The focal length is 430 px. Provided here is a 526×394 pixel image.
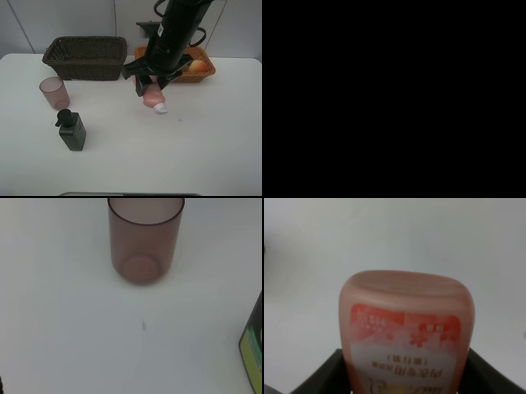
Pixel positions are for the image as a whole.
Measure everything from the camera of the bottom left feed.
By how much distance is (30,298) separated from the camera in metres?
0.419

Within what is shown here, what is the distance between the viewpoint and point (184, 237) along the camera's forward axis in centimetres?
47.2

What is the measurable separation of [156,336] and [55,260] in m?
0.137

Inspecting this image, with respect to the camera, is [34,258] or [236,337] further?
[34,258]

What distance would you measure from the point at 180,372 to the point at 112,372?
0.193 feet

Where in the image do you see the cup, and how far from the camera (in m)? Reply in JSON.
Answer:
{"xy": [144, 226], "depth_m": 0.348}

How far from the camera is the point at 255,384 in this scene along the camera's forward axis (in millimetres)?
356

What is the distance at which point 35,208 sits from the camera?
494 mm

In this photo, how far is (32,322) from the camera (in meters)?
0.402

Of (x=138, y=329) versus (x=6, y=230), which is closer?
(x=138, y=329)

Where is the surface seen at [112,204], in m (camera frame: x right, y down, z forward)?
(-0.017, -0.082, 0.379)

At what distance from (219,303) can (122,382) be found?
126 millimetres

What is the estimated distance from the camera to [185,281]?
43.6 centimetres

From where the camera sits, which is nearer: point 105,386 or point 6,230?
point 105,386

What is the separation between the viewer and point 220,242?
0.468m

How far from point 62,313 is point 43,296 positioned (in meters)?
0.028

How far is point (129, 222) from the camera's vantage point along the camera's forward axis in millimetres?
351

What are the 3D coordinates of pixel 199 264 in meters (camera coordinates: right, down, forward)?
(0.072, -0.033, 0.450)
